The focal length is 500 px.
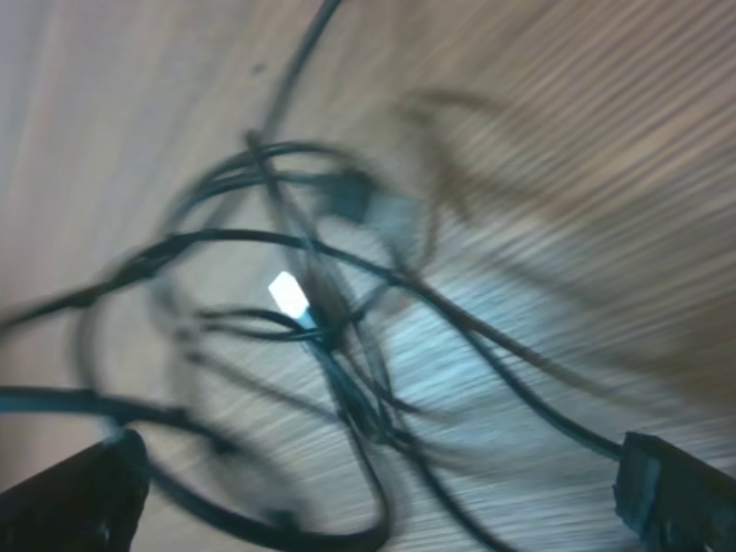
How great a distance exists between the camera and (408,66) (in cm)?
15.6

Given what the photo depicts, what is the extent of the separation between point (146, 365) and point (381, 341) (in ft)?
0.69

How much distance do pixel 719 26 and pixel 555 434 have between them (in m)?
0.10

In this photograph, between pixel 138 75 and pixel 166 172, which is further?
pixel 138 75

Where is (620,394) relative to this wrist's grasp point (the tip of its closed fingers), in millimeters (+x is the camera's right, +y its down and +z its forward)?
(56, -6, 21)

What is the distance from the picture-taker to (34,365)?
538 mm

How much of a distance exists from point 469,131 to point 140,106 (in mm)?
243

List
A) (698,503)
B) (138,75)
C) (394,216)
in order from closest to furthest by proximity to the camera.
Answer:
(698,503) → (394,216) → (138,75)

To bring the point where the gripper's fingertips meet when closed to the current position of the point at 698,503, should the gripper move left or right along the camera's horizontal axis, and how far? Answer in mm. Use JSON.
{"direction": "right", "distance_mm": 45}

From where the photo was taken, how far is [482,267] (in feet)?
0.46

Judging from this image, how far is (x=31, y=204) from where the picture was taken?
0.51m

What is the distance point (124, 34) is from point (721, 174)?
1.121ft

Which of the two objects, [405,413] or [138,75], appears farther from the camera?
[138,75]

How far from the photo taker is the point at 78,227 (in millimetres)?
404

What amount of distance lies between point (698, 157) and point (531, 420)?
0.08 metres

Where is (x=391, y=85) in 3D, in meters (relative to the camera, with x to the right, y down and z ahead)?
(0.008, -0.062, 0.162)

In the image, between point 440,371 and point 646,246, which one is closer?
point 646,246

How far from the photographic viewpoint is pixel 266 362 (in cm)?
22.3

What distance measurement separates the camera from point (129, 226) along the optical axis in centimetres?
32.8

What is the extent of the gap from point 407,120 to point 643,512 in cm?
12.2

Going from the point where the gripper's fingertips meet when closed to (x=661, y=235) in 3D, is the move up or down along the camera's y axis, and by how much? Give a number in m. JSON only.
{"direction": "up", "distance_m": 0.044}

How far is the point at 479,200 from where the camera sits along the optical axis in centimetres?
14.1

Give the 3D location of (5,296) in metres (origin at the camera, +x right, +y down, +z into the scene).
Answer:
(-0.442, 0.025, 0.623)

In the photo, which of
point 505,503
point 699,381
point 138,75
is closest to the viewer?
point 699,381

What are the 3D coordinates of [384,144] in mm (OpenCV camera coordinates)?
(6, -44, 165)

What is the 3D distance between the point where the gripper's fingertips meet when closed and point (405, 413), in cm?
7.1

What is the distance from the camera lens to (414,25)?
0.505 feet
